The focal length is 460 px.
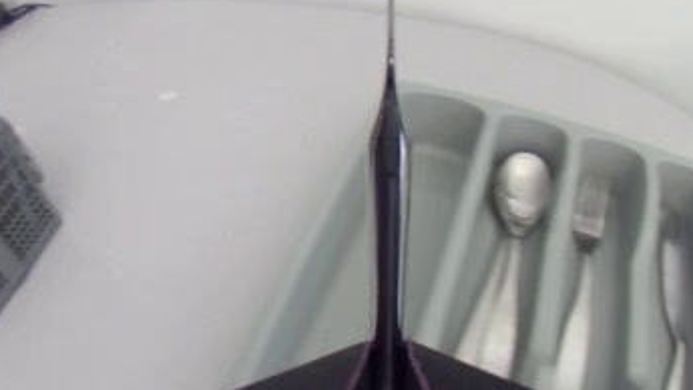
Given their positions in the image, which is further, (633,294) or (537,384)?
(633,294)

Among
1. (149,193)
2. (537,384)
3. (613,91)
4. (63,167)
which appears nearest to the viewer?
(537,384)

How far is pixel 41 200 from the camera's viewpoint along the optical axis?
1.042ft

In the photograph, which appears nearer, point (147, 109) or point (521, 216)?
point (521, 216)

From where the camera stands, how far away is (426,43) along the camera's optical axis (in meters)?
0.537

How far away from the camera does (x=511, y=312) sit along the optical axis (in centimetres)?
27.3

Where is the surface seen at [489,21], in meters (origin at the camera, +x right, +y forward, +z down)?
(0.187, 0.566, -0.239)

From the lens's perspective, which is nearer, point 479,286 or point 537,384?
point 537,384

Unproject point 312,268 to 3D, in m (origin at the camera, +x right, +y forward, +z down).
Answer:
(-0.021, 0.271, 0.044)

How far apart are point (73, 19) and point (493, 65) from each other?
0.803 meters

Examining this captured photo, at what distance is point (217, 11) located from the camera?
2.162 ft

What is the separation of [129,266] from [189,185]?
9.1 centimetres

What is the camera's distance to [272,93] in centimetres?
47.5

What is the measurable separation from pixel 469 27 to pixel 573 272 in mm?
407

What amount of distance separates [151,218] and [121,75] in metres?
0.293

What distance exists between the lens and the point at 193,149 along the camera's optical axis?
1.379ft

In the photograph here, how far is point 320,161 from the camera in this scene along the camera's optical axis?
0.393m

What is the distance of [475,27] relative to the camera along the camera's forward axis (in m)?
0.578

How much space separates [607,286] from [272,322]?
0.228 m

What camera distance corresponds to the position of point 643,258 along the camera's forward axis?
0.875 ft

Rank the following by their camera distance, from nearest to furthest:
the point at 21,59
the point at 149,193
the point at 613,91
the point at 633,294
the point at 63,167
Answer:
the point at 633,294
the point at 149,193
the point at 63,167
the point at 613,91
the point at 21,59

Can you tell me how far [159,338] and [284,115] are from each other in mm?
246

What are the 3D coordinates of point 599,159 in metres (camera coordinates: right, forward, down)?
(0.199, 0.322, -0.031)
